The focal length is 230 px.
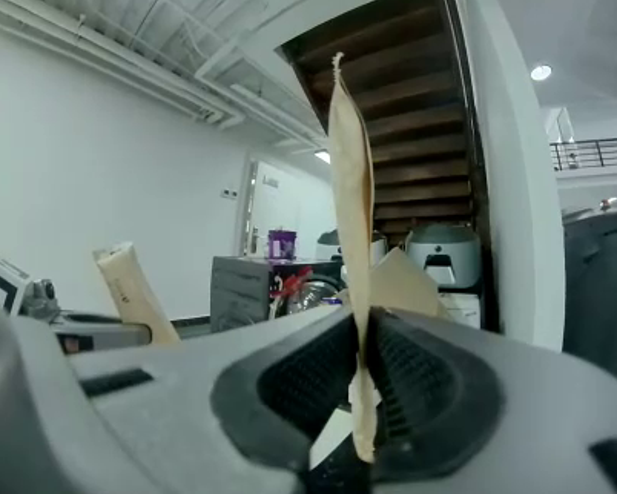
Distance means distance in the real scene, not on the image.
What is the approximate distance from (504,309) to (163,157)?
3.129 m

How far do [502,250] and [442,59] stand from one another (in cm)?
137.5

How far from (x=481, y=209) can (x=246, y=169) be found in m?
2.765

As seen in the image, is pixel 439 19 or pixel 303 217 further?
pixel 303 217

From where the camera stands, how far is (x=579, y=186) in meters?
2.729

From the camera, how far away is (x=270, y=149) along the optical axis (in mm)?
3030

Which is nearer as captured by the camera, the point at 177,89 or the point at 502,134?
the point at 502,134

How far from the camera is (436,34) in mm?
957

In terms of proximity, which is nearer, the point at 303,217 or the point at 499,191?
the point at 499,191

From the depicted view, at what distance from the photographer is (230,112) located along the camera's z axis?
2.157 meters

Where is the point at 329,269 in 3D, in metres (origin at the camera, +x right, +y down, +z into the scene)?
(0.117, 0.131, 1.370)

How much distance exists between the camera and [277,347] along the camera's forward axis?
0.269 ft

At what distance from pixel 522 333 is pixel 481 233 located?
1685 mm

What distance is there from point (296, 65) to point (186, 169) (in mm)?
1576

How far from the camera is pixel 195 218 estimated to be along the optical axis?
249.0cm

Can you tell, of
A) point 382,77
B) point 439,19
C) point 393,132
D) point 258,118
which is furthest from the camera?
point 258,118

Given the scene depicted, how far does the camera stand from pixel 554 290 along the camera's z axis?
1.429 ft

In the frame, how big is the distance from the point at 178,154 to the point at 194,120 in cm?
42.0

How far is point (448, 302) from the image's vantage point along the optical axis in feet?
3.246

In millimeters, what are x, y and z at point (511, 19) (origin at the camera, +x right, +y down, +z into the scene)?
(3075, -3566, 1604)

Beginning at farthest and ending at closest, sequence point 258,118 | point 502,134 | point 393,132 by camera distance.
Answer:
point 258,118, point 393,132, point 502,134

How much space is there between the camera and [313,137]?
272.1 cm

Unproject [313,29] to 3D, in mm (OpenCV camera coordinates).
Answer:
(-55, -1604, 1292)
